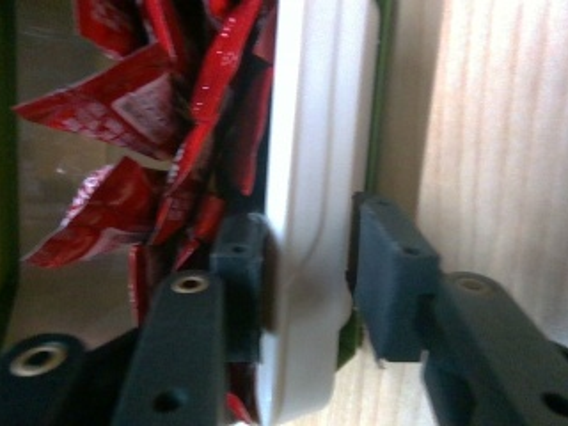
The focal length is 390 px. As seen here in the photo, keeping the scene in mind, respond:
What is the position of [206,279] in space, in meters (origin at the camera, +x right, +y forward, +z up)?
(-0.015, 0.073, -0.013)

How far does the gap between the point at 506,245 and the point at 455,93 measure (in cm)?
4.6

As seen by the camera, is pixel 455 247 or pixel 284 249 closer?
pixel 284 249

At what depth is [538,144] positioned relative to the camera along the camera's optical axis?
0.314 feet

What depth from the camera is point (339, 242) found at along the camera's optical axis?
0.291 feet

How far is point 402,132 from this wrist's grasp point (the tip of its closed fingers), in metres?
0.052

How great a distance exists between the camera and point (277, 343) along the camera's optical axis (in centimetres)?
8.5

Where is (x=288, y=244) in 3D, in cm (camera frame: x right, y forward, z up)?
(0.1, 8.3, -0.7)

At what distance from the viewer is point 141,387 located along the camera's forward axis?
49 millimetres

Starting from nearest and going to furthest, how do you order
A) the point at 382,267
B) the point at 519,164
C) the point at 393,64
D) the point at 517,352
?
the point at 517,352
the point at 382,267
the point at 519,164
the point at 393,64

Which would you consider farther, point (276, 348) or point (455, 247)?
point (455, 247)

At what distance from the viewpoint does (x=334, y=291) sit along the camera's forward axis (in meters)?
0.090

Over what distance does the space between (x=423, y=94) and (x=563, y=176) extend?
4.9 centimetres

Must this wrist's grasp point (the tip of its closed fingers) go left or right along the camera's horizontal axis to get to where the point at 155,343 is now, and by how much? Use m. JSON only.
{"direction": "left", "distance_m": 0.025}

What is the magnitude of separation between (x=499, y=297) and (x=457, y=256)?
5.0 cm

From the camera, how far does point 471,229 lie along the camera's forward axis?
0.112 metres

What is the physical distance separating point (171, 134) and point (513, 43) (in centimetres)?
9.0

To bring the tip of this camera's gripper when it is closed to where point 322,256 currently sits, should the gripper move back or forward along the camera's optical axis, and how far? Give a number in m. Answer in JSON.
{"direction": "back", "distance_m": 0.027}

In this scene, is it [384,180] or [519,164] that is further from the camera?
[384,180]

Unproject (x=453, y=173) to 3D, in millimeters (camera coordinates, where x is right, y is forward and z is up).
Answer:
(50, 116, 12)

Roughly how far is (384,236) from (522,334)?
2.8 centimetres

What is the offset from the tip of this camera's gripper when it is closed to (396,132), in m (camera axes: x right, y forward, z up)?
(0.033, 0.021, 0.036)

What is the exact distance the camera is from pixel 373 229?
8.3 centimetres

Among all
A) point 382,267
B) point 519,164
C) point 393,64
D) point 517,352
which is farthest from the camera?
point 393,64

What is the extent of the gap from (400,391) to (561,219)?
0.259 feet

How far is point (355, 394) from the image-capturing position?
155 millimetres

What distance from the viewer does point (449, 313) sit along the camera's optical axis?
0.064m
